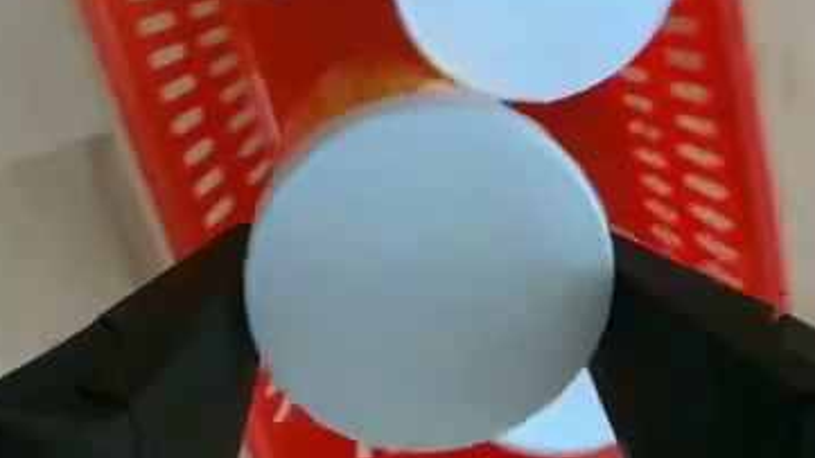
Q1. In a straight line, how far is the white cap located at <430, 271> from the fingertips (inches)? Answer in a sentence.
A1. Right now, the white cap located at <430, 271> is 1 inch from the gripper tips.

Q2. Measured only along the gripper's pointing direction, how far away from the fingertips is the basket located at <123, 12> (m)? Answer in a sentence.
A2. The gripper's remaining advance to be level with the basket located at <123, 12> is 0.04 meters.

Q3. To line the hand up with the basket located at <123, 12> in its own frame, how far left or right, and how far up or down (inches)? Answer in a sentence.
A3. The alignment correction needed for the basket located at <123, 12> in the gripper's own frame is 2 inches to the left and 1 inch up.

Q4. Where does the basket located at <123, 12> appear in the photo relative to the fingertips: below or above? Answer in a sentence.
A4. The basket located at <123, 12> appears above the fingertips in the photo.

